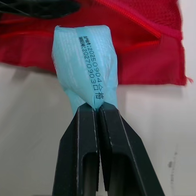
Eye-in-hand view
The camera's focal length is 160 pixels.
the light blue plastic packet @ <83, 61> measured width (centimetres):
4.3
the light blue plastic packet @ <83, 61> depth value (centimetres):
9.8
